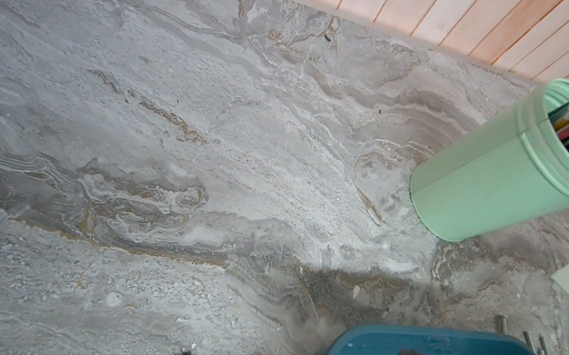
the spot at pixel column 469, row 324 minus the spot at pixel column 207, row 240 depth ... 4.7 cm
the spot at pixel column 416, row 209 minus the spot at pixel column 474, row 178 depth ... 7.0 cm
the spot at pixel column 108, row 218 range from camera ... 24.1 cm
